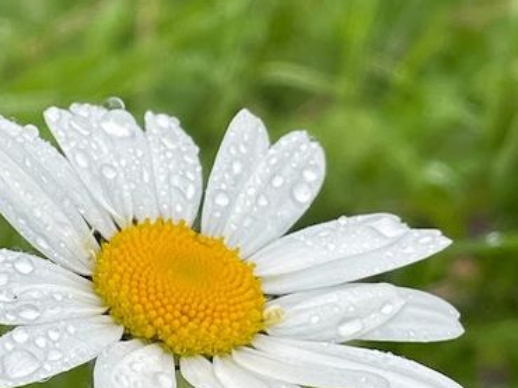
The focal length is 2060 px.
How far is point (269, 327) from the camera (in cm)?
19.2
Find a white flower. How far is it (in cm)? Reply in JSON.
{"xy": [181, 272], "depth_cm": 19.0}
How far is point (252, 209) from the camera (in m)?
0.209
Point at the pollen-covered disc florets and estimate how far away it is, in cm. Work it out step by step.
Location: (179, 289)
Endpoints: (100, 254), (262, 324)
Span in the image = √((262 - 100)² + (324 - 254)²) = 176 px
Actual span ≈ 1.6 cm
Distance from the camera = focal length × actual span / span in the image = 2060 × 1.6 / 176 = 18.7 cm
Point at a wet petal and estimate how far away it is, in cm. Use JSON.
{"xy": [350, 371], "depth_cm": 17.6}
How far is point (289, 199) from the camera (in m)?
0.211
